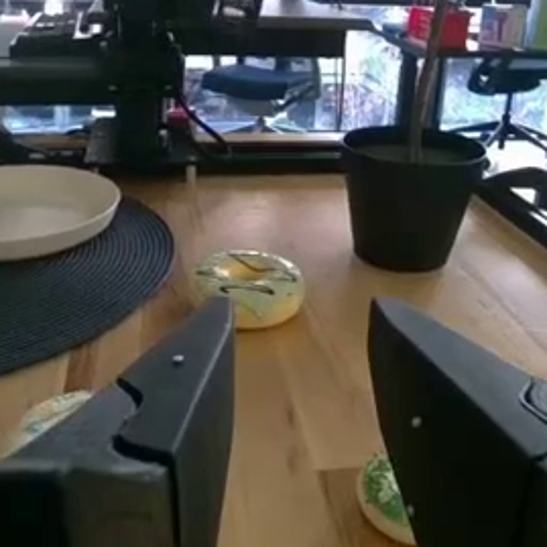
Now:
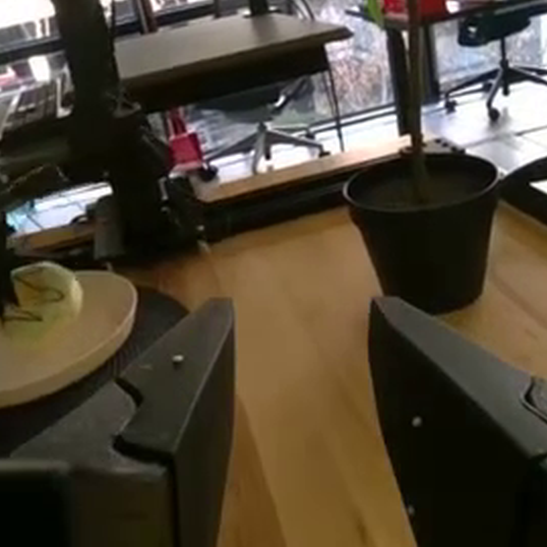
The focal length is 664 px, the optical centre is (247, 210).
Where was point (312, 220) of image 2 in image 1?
[297, 179]
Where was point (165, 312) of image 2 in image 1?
[145, 222]
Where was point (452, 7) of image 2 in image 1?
[471, 46]
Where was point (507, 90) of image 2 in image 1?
[502, 144]
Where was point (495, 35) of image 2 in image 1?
[503, 89]
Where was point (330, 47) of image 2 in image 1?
[351, 36]
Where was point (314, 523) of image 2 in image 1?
[248, 403]
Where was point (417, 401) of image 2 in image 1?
on the gripper
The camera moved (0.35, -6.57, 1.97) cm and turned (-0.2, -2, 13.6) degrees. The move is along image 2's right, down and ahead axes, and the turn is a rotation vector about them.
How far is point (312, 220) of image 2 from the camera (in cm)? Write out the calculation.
Same point in image 1: (297, 179)
Lens distortion: small
Corrected for the turn = (297, 179) rotated by (0.2, 2, -13.6) degrees = (311, 163)
Parallax in y = 163 - 220 = -57 px
Pixels from centre = 163 - 210 = -47 px
Depth = (focal length * move down - pixels from centre * move ahead) / parallax = (664 * (-6.57) - (-47) * 1.97) / (-57) = (-4362.48 - (-92.59)) / (-57) = -4269.89 / (-57) = 74.9 cm
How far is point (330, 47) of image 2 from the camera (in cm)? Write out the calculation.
Same point in image 1: (351, 36)
Lens distortion: small
Corrected for the turn = (351, 36) rotated by (0.2, 2, -13.6) degrees = (330, 10)
Parallax in y = 10 - 47 = -37 px
Pixels from centre = 10 - 210 = -200 px
Depth = (focal length * move down - pixels from centre * move ahead) / parallax = (664 * (-6.57) - (-200) * 1.97) / (-37) = (-4362.48 - (-394)) / (-37) = -3968.48 / (-37) = 107.3 cm
